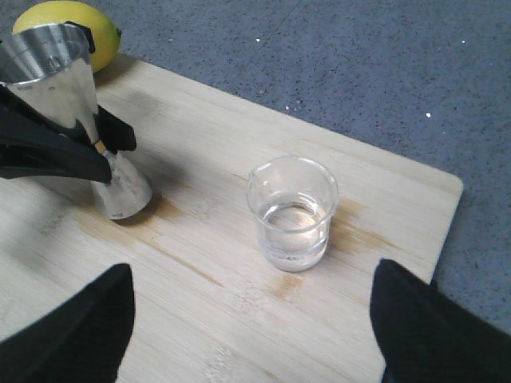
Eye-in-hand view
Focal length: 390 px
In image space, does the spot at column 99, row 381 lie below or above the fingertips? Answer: below
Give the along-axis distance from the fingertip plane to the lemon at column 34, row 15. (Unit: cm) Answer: 25.1cm
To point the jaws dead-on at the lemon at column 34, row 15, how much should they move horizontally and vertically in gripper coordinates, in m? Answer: 0.178m left, 0.086m up
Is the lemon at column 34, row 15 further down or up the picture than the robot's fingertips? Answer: up
